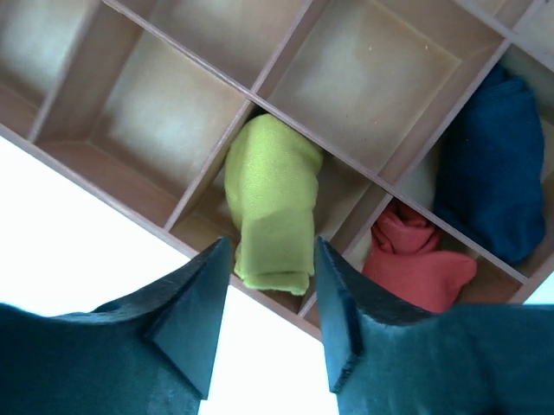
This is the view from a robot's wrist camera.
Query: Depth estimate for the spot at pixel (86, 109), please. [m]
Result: ~0.195 meters
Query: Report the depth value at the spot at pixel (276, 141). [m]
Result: ~0.170 meters
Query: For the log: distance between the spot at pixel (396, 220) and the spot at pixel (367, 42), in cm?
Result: ~10.1 centimeters
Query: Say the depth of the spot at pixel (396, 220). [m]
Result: ~0.171 meters
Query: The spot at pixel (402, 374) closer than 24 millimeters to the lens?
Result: No
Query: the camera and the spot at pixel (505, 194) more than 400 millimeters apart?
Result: No
